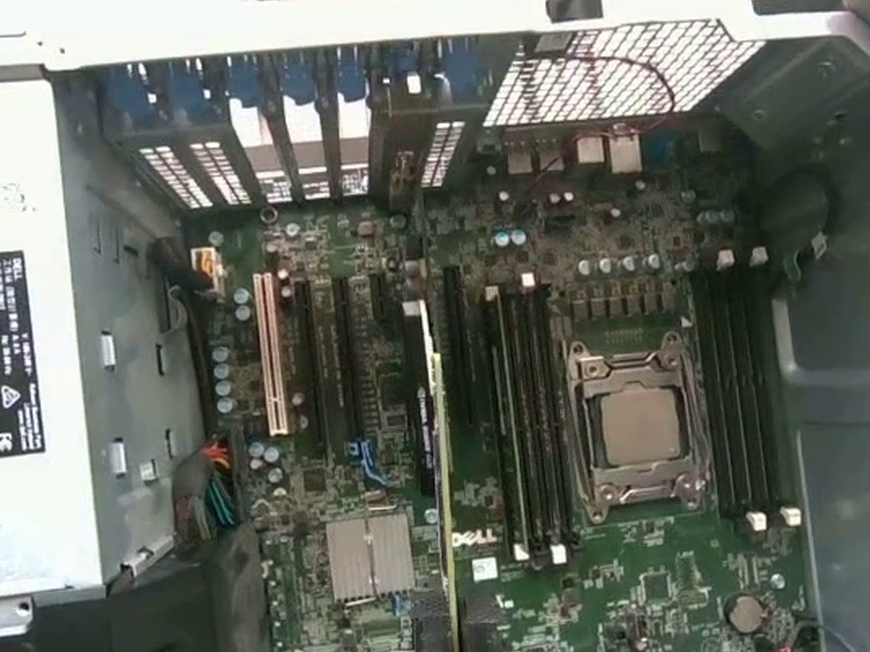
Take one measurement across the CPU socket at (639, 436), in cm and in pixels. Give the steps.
Physical span ≈ 8.2 cm
Edges: (630, 356), (647, 501)
Span in pixels = √((647 − 630)² + (501 − 356)²) = 146 px
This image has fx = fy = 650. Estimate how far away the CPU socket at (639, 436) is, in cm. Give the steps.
Depth = focal length × physical span ÷ span in pixels = 650 × 8.2 ÷ 146 = 36.5 cm
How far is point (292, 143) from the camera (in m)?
0.274
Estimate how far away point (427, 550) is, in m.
0.355
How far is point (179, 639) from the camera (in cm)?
21.9
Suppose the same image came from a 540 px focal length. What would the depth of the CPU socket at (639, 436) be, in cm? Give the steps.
Depth = focal length × physical span ÷ span in pixels = 540 × 8.2 ÷ 146 = 30.3 cm
